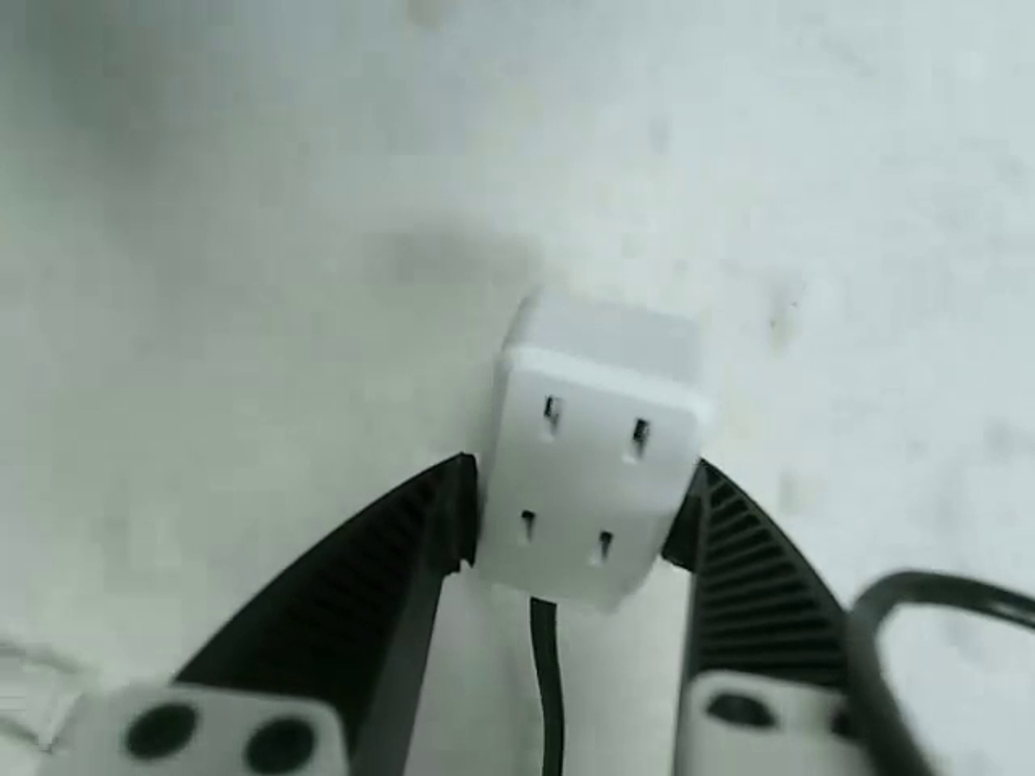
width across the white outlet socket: 0.033 meters.
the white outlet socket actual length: 0.054 meters.
